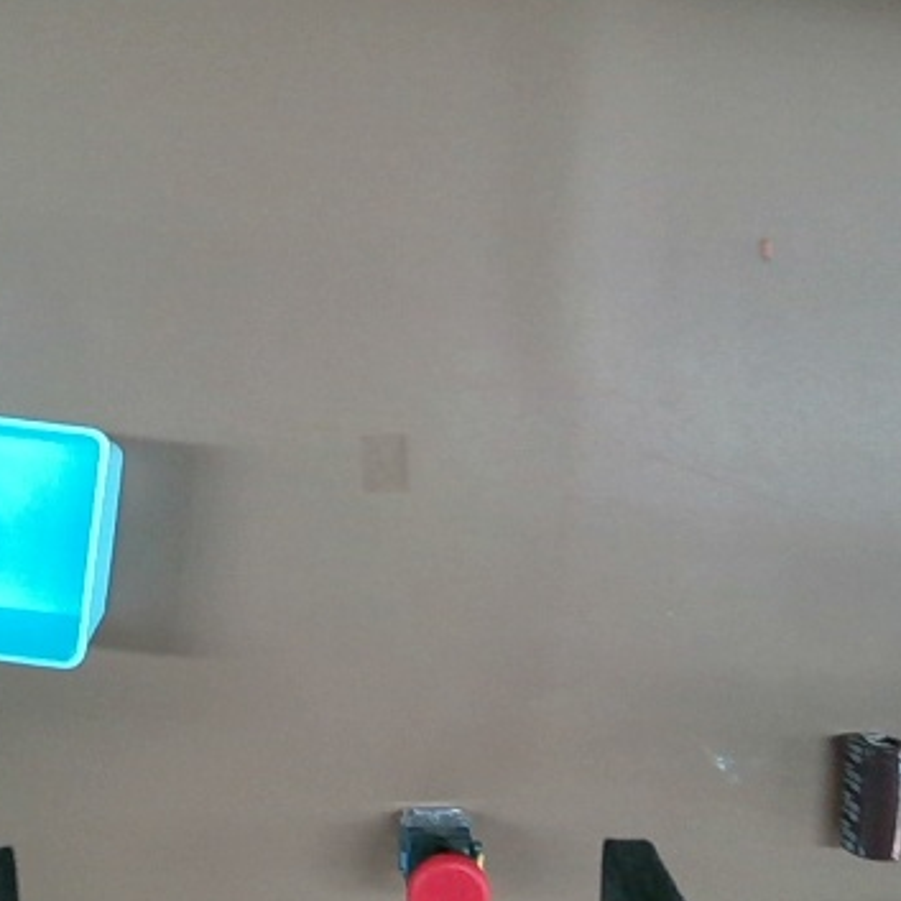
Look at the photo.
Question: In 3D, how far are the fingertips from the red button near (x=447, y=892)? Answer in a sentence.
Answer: The gap from the gripper tips to the red button near (x=447, y=892) is around 13 inches.

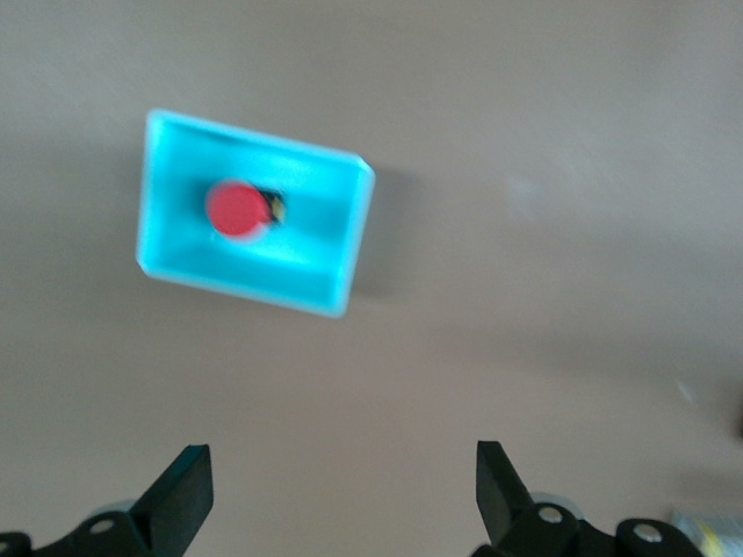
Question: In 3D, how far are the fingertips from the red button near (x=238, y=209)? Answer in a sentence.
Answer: The gap from the gripper tips to the red button near (x=238, y=209) is around 7 inches.

